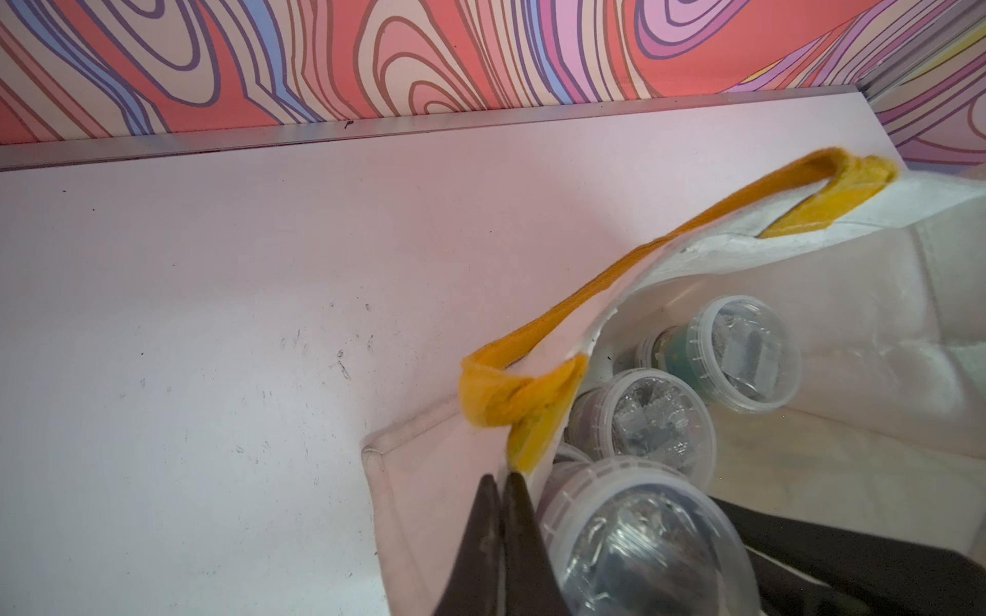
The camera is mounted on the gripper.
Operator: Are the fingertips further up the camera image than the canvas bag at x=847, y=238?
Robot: No.
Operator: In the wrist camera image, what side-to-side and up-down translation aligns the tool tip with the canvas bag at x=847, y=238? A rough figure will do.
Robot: Go 182 mm to the right and 36 mm up.
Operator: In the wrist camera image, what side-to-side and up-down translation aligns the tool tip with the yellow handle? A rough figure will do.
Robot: Go 2 mm to the right and 21 mm up.
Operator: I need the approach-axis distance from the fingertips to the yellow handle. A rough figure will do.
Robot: 14 mm.
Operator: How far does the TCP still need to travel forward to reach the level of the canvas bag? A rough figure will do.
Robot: The canvas bag: 110 mm.
